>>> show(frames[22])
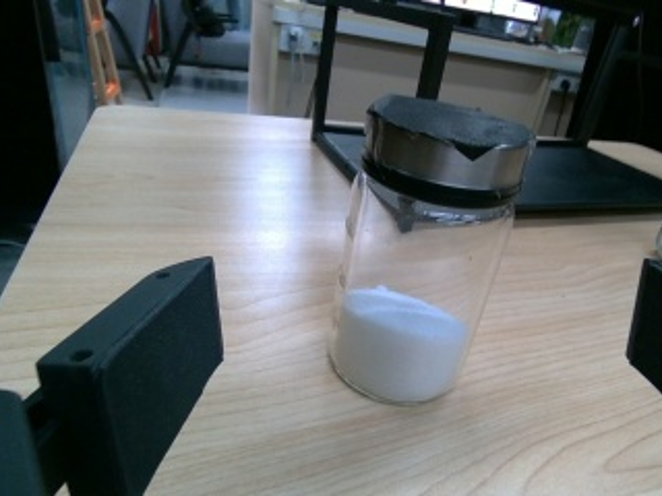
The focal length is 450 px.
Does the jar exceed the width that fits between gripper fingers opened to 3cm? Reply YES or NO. YES
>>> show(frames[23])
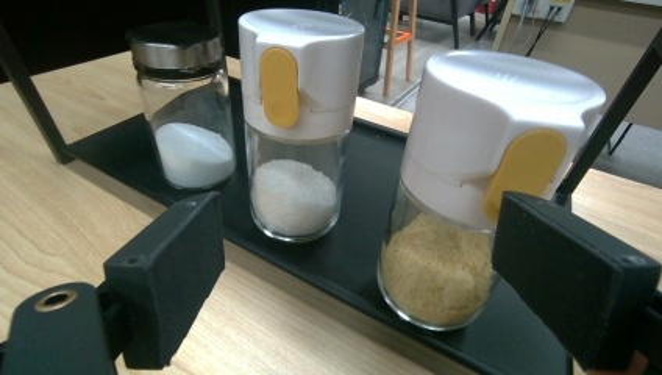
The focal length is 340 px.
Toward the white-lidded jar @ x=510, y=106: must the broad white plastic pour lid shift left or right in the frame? right
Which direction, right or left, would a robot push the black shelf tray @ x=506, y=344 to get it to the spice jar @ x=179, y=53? left
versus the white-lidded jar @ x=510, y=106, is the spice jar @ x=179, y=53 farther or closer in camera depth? farther
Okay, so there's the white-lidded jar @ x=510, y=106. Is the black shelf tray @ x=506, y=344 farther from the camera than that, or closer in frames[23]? farther
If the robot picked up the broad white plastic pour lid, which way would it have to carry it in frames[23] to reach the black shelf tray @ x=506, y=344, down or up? down
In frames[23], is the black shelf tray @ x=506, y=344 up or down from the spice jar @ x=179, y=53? down
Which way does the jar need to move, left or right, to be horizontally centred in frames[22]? left
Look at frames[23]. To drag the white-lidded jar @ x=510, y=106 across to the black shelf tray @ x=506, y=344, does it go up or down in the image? down
